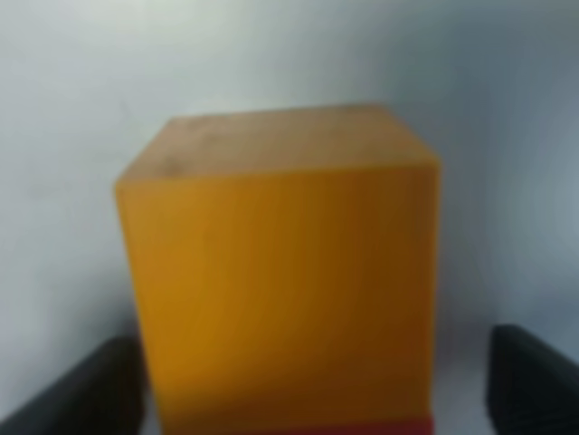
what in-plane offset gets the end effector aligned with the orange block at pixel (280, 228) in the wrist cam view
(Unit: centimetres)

left by 0.6 centimeters / up by 4.3 centimeters

